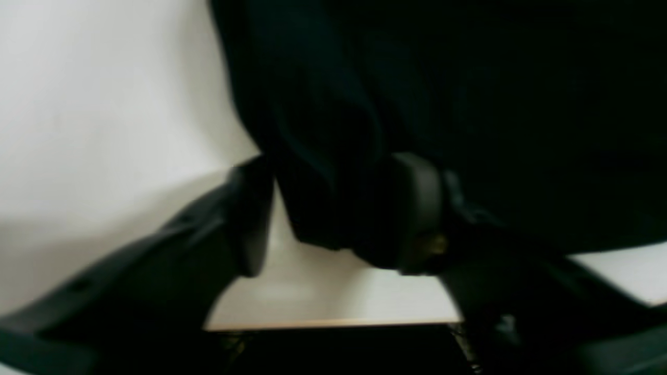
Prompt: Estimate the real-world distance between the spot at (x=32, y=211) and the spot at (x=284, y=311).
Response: A string stretched from the spot at (x=32, y=211) to the spot at (x=284, y=311) would measure 12.5 centimeters.

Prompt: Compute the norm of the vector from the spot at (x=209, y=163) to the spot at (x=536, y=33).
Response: From the spot at (x=209, y=163) to the spot at (x=536, y=33) it is 14.1 centimeters.

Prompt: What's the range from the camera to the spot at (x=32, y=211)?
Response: The camera is separated from the spot at (x=32, y=211) by 12.8 centimeters.

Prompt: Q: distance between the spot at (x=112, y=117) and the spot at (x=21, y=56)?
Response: The Euclidean distance from the spot at (x=112, y=117) to the spot at (x=21, y=56) measures 5.0 centimeters.

